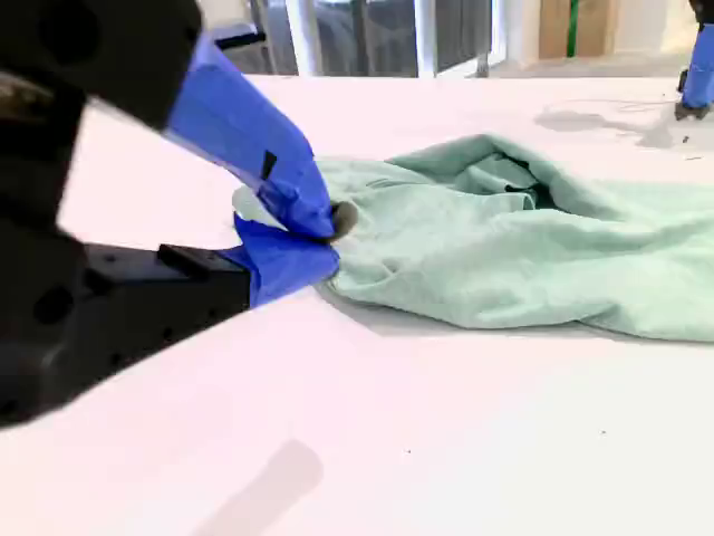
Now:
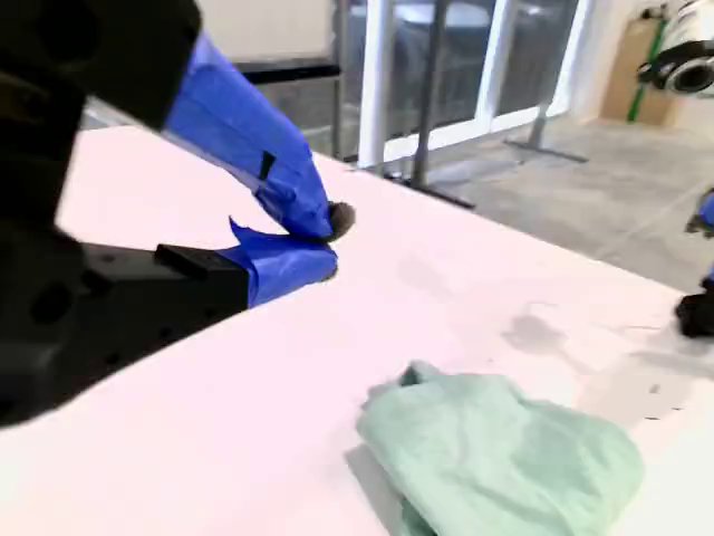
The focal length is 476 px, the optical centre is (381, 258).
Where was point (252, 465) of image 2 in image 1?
[157, 369]
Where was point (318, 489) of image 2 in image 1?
[251, 379]
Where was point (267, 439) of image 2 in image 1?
[180, 344]
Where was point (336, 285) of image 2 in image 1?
hidden
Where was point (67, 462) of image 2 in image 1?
out of view
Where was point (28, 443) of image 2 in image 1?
out of view
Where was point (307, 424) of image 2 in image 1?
[236, 325]
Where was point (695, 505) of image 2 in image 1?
out of view
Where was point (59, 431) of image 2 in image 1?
out of view
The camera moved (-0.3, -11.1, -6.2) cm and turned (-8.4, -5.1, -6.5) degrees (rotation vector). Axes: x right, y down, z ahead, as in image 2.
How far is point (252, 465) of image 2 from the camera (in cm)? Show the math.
Same point in image 1: (157, 369)
Lens distortion: too large to triangulate
Estimated depth ≈ 25.8 cm
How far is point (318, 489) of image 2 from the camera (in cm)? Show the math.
Same point in image 1: (251, 379)
Lens distortion: too large to triangulate
Estimated depth ≈ 24.5 cm
